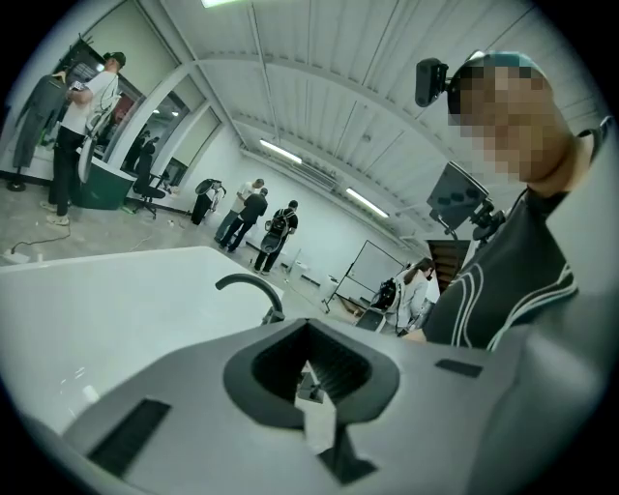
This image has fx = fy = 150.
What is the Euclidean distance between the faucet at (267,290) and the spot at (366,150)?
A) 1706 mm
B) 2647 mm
B

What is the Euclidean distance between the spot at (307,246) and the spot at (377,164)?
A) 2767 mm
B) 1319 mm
A

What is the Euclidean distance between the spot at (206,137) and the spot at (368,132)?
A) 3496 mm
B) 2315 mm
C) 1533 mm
A

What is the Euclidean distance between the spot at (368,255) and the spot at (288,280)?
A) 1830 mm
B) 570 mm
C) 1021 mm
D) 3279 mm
A

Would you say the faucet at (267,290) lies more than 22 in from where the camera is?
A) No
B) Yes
A

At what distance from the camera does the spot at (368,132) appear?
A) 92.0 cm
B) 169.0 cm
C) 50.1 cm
B

